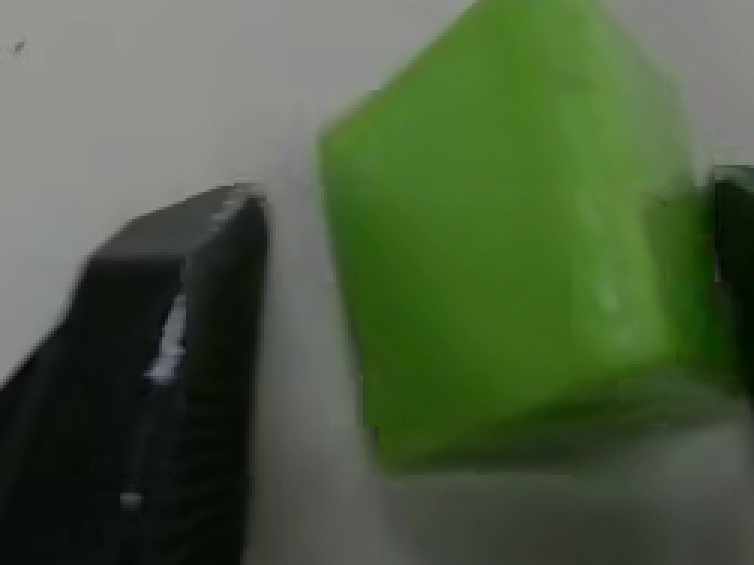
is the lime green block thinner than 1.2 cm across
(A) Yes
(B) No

B

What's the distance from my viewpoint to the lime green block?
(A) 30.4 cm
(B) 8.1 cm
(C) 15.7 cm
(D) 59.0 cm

B

